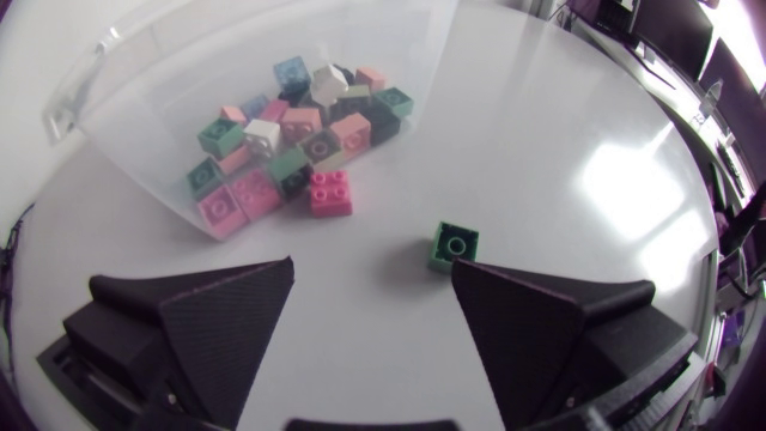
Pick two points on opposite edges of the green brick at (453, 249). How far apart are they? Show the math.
True size ≈ 3.4 cm
Edge pixels: (447, 273), (460, 228)
Size in the image = √((460 - 447)² + (273 - 228)²) = 47 px
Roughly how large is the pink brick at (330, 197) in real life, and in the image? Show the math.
True size ≈ 3.6 cm
Edge pixels: (328, 172), (332, 216)
Size in the image = √((332 - 328)² + (216 - 172)²) = 44 px
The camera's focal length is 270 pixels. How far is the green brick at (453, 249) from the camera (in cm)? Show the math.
Distance from the camera = focal length · true size / size in the image = 270 · 3.4 / 47 = 19.5 cm
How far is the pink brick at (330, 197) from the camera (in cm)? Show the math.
Distance from the camera = focal length · true size / size in the image = 270 · 3.6 / 44 = 22.1 cm
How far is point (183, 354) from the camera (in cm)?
4.3
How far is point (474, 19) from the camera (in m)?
0.495
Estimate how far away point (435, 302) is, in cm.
18.4
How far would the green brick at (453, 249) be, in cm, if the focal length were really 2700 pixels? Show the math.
Distance from the camera = focal length · true size / size in the image = 2700 · 3.4 / 47 = 195.3 cm
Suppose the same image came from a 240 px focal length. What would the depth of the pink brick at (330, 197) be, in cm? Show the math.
Distance from the camera = focal length · true size / size in the image = 240 · 3.6 / 44 = 19.6 cm
